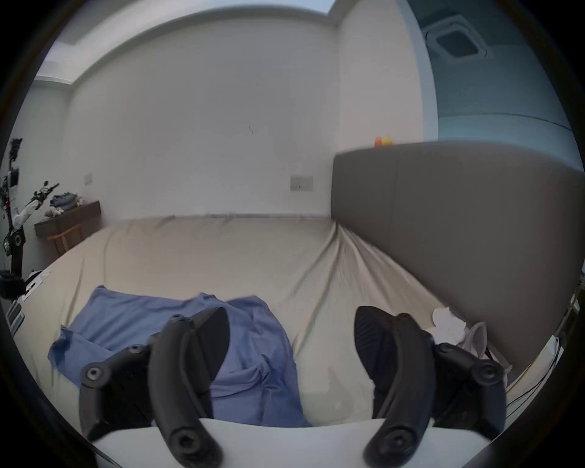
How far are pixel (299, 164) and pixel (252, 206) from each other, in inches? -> I get 19.4 inches.
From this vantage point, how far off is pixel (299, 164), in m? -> Its depth is about 1.273 metres.
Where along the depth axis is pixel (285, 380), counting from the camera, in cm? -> Roughly 24.8 centimetres from the viewpoint.
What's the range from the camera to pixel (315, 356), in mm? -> The depth is 303 millimetres.
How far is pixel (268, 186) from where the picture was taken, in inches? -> That's 50.7 inches.
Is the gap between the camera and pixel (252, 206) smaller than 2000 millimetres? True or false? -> True.
